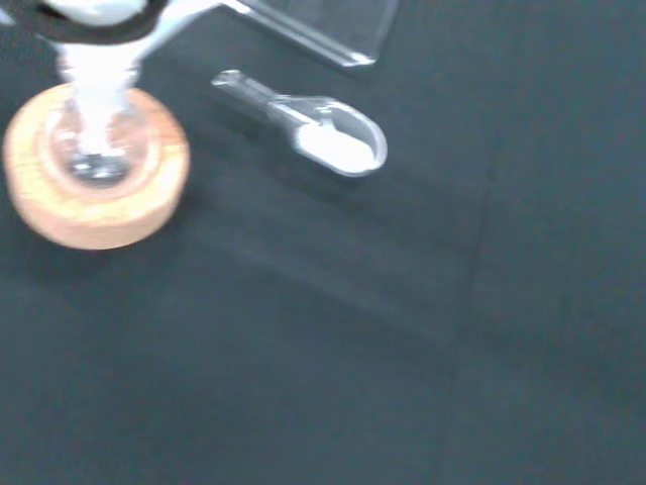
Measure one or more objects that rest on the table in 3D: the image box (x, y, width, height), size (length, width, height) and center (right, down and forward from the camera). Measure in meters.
- round wooden stand: [3, 85, 187, 165]; [0.079, 0.073, 0.032]; [-0.108, -0.034, 0.303] m
- clear plastic scoop: [213, 71, 175, 106]; [0.108, 0.031, 0.024]; [-0.012, -0.072, 0.363] m

